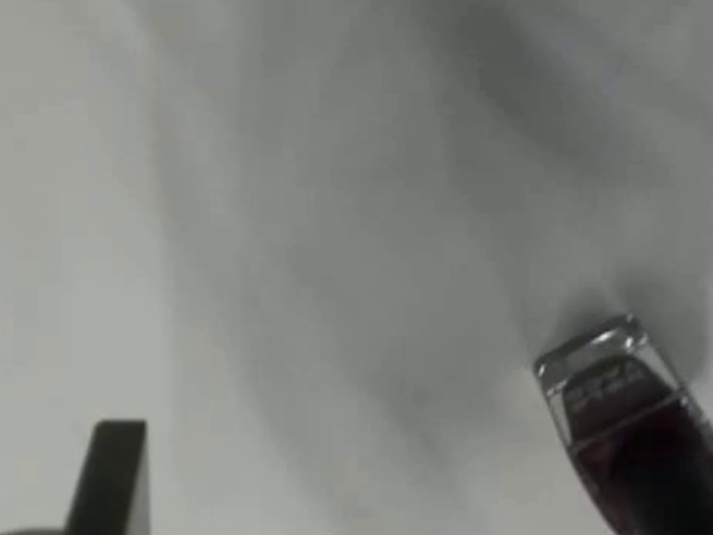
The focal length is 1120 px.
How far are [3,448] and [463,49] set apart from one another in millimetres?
147

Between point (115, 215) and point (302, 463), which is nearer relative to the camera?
point (115, 215)

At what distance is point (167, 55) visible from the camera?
0.805 ft

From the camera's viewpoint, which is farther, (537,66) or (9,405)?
(9,405)

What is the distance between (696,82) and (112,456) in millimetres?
163

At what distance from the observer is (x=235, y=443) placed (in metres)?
0.28

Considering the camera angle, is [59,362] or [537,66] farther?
[59,362]

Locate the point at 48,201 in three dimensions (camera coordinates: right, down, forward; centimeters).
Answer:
(-7.1, -1.5, 25.5)

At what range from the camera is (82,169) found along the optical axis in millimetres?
253

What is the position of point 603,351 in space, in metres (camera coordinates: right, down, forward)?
(0.054, 0.019, 0.254)

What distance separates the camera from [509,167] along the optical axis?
255mm

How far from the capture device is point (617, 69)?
0.25 metres

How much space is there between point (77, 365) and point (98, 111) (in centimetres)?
6.3

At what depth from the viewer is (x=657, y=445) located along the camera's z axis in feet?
0.74

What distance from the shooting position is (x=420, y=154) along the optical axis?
0.831 ft

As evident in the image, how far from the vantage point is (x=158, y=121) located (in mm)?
250

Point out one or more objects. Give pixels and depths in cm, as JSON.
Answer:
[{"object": "dark nail polish bottle", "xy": [620, 406], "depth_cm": 23.2}]
